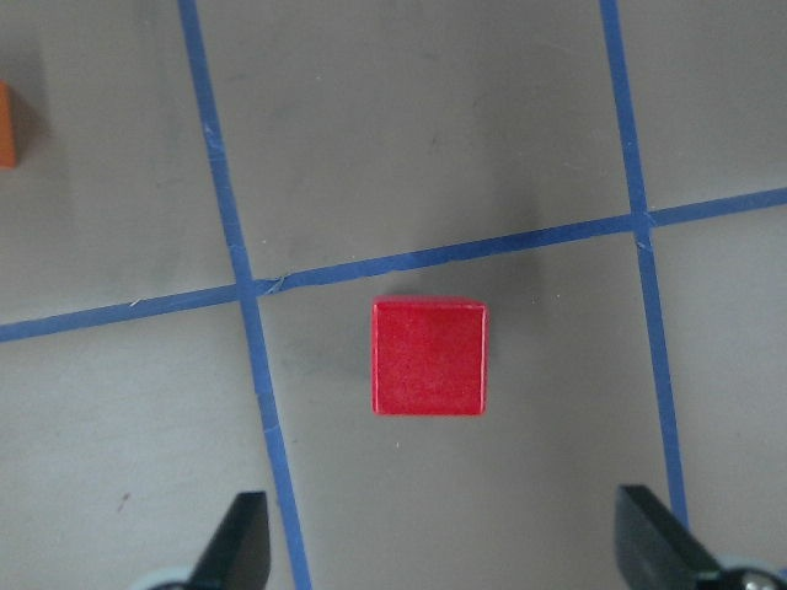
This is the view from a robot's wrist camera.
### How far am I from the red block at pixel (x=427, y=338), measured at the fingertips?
9.4 cm

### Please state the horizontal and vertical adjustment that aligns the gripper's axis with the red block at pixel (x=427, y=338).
right by 0.1 cm / up by 2.9 cm

